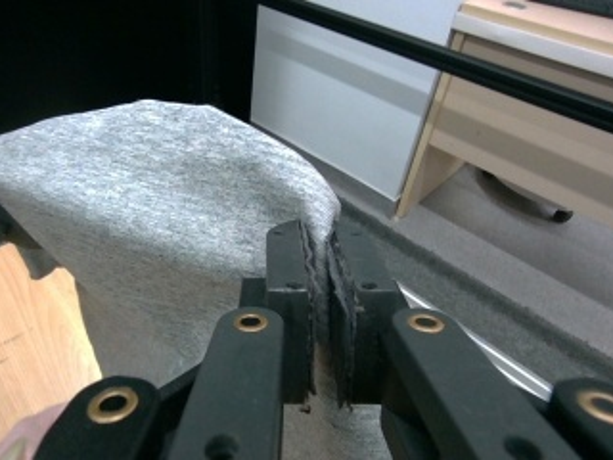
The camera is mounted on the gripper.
The camera depth at the grey cloth at (152, 209) is 121 millimeters.
Pixel (71, 171) has a depth from the camera of 129 millimeters.
The estimated depth of pixel (108, 246) from the camera is 131 millimeters.
The z-distance from the camera to pixel (577, 336) is 1261 millimeters.
From the lens, pixel (525, 236) is about 1570 millimeters away.
Pixel (612, 167) appears at a camera distance of 1079 millimeters.
As far as I can tell, pixel (428, 79) is 1242 millimeters from the camera.
Going straight from the grey cloth at (152, 209) to pixel (428, 79) covers 1266 millimeters.
